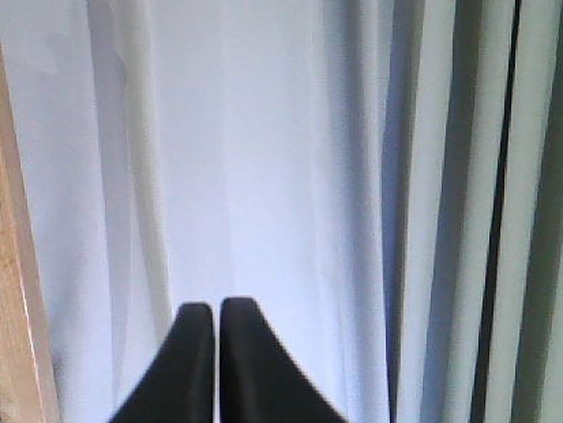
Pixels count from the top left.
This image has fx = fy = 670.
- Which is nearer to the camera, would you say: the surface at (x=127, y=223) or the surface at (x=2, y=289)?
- the surface at (x=2, y=289)
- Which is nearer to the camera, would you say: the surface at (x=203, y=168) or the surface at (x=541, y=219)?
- the surface at (x=203, y=168)
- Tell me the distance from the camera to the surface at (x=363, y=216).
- 1.019 meters
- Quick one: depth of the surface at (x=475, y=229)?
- 1.048 meters
